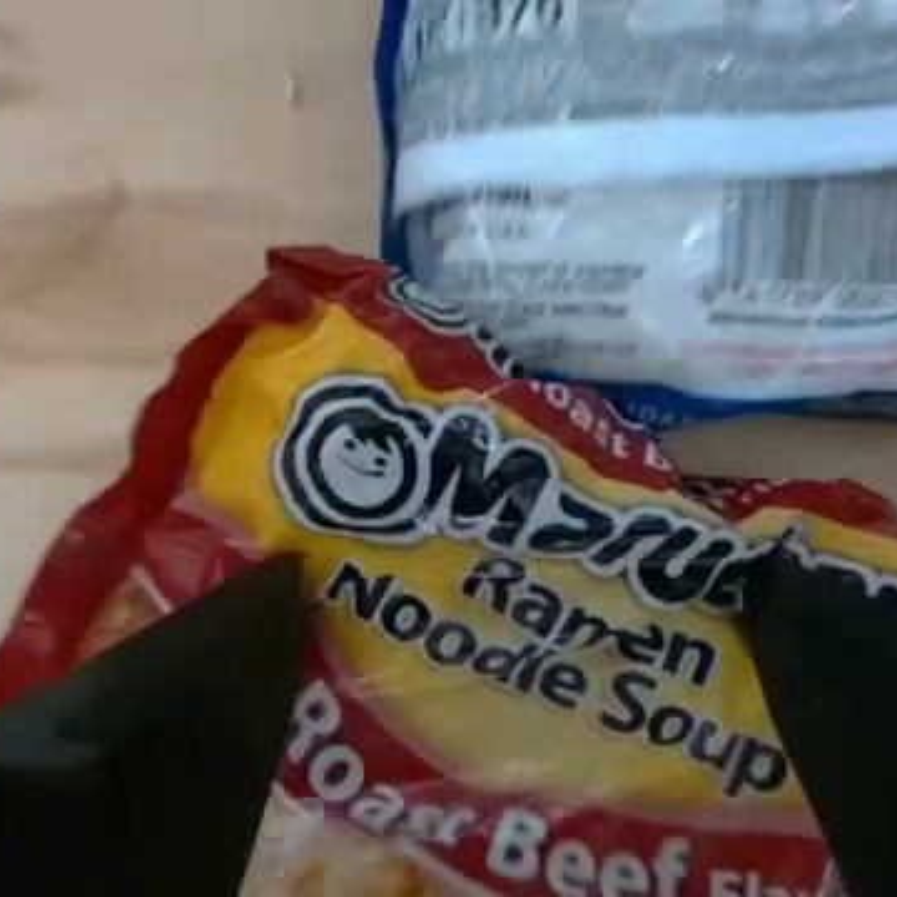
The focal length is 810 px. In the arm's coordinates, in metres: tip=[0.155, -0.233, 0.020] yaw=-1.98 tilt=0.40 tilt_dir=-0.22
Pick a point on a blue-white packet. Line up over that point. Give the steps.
Blue-white packet: pixel (771, 203)
Spot straight below the gripper: (535, 590)
Error right in the picture ≈ 0.033 m
Error up in the picture ≈ 0.054 m
Picture right, in the arm's axes = (cos(yaw), sin(yaw)) = (cos(-1.98), sin(-1.98)) = (-0.398, -0.917)
Picture up, in the arm's axes = (-sin(yaw), cos(yaw)) = (0.917, -0.398)
Move = error right · picture right + error up · picture up = 0.033 · (-0.398, -0.917) + 0.054 · (0.917, -0.398) = (0.036, -0.052) m
Target = tip + move = (0.155, -0.233) + (0.036, -0.052) = (0.191, -0.285) m
Length of the move = √(0.036² + (-0.052)²) = 0.063 m
Lined up before moving (within 0.02 m)? 0.063 ≥ 0.02, so no
